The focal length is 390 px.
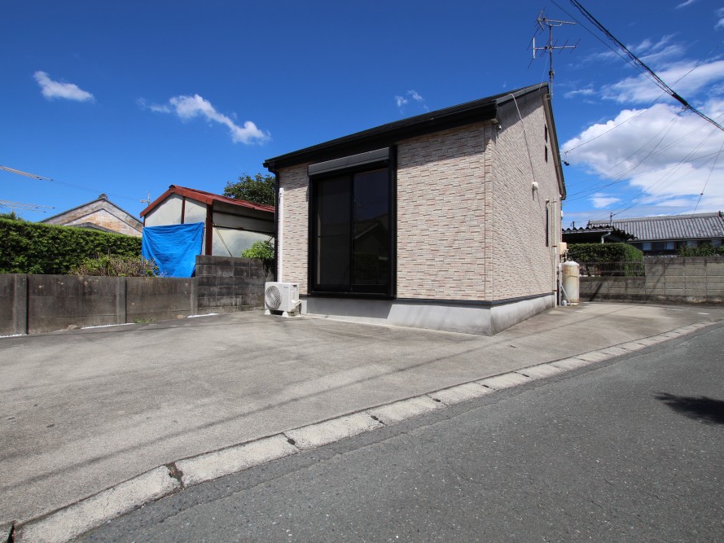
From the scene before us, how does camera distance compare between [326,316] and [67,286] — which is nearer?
[67,286]

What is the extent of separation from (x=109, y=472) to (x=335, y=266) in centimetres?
730

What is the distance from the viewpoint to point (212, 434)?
9.77 ft

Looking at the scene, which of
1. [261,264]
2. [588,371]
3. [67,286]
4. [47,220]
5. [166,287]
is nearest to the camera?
[588,371]

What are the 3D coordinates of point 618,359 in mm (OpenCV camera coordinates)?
(3784, 1299, 5919)

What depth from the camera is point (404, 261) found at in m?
8.48

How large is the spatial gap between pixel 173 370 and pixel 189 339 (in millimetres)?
2013

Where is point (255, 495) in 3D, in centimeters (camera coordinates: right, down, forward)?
(-62, 130, 225)

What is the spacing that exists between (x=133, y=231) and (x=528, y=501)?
1335 inches

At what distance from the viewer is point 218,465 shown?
255 centimetres

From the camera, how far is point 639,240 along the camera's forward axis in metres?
34.7

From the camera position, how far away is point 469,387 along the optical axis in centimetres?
435

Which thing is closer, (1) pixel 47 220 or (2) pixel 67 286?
(2) pixel 67 286

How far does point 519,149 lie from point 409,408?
26.5ft

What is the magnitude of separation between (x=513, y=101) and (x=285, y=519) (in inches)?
366

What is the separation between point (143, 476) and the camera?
2.36m

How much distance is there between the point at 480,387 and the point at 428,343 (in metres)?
2.27

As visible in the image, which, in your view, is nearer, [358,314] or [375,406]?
[375,406]

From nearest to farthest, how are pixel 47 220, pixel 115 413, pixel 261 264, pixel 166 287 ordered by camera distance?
pixel 115 413
pixel 166 287
pixel 261 264
pixel 47 220

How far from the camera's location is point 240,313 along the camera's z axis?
33.4ft

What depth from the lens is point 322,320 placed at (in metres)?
9.28

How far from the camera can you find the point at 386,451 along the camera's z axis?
9.29 feet

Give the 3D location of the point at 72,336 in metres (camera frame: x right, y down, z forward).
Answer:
(-5.06, 1.14, 6.67)
